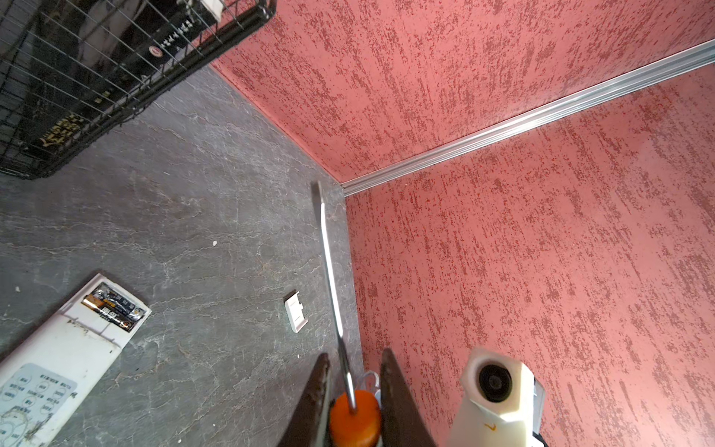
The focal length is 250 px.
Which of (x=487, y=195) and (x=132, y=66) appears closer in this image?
(x=132, y=66)

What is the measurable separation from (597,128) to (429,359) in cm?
69.3

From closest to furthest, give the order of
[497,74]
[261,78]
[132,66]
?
1. [132,66]
2. [261,78]
3. [497,74]

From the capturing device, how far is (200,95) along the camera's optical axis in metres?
0.384

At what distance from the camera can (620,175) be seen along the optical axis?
23.09 inches

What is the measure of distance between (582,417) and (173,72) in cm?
81.1

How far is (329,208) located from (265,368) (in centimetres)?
41.2

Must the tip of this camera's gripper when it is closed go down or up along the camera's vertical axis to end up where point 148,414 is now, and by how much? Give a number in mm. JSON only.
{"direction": "down", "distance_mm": 118}

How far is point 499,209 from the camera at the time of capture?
0.675 m

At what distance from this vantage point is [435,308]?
678mm

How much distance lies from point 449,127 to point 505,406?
66.7 cm

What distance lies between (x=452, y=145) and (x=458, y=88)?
20.2 cm

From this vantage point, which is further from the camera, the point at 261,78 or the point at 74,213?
the point at 261,78

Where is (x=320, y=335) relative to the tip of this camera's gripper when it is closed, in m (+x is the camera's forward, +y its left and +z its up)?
(0.419, 0.069, -0.165)

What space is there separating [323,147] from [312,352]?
47.2 cm

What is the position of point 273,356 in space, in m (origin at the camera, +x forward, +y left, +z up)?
(0.390, 0.125, -0.195)

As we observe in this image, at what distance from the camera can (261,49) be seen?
43.4 cm

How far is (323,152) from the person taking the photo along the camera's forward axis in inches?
27.82

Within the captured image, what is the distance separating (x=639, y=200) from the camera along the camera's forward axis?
0.561 metres

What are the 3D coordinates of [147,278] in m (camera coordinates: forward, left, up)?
(0.263, 0.217, -0.055)

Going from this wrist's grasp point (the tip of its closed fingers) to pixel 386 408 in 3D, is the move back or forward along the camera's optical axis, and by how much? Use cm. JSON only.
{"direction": "back", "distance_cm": 3.0}

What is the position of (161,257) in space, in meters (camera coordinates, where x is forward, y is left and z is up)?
(0.279, 0.215, -0.037)

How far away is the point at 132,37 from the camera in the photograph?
151mm

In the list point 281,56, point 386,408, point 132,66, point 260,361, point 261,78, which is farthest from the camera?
point 261,78

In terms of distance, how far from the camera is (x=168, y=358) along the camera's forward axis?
0.857 feet

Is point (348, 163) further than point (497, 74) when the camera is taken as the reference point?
Yes

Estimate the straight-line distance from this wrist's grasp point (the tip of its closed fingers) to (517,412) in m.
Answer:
0.112
